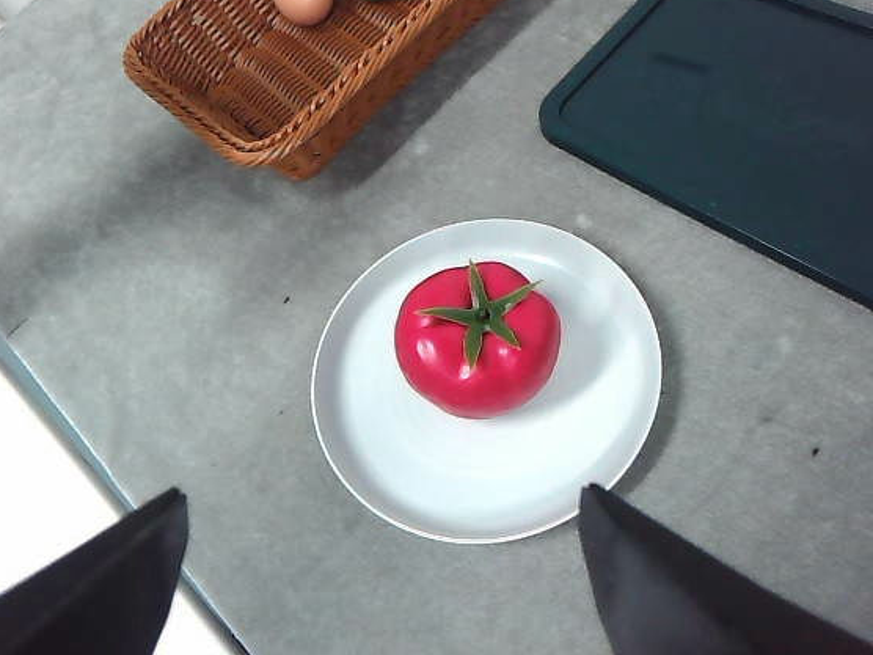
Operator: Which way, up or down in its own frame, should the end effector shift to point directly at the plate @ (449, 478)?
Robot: down
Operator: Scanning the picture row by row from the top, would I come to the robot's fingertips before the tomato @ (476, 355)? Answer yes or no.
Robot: no
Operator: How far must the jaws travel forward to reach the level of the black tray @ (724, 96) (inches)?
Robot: 13in
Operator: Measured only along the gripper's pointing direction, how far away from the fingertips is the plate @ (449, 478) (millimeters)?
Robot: 214mm
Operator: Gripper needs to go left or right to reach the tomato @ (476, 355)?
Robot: right
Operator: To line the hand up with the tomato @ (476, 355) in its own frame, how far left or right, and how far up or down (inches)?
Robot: right by 2in, down by 2in
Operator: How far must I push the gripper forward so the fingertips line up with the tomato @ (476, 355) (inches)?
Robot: 8in
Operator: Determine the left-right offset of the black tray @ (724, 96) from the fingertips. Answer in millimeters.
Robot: right by 200mm
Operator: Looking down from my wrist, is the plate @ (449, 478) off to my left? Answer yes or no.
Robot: no
